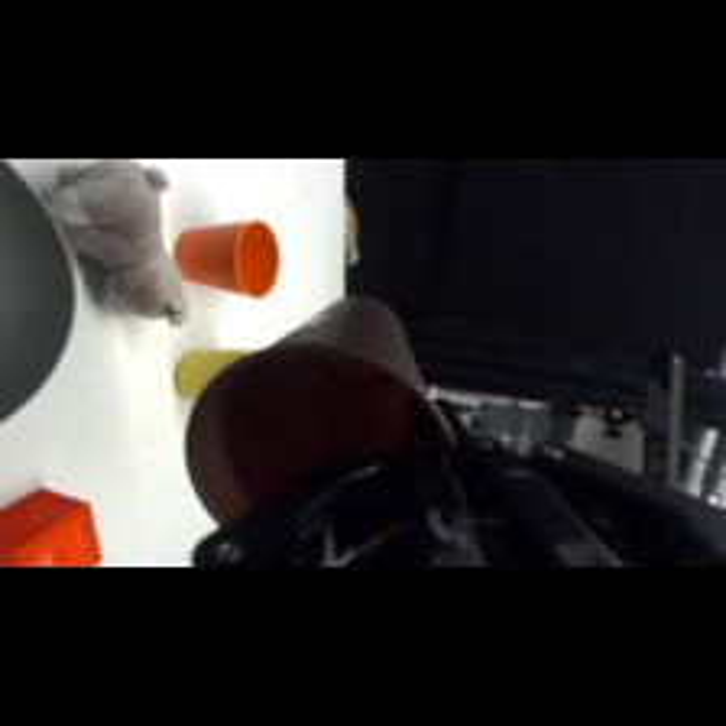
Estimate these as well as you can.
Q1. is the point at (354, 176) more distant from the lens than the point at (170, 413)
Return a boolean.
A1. True

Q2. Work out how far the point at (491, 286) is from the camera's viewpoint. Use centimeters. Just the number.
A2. 97.6

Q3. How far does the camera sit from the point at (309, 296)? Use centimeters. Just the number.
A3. 67.6

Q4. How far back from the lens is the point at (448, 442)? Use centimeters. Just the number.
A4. 11.7

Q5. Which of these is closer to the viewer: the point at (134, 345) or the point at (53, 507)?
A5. point at (53, 507)

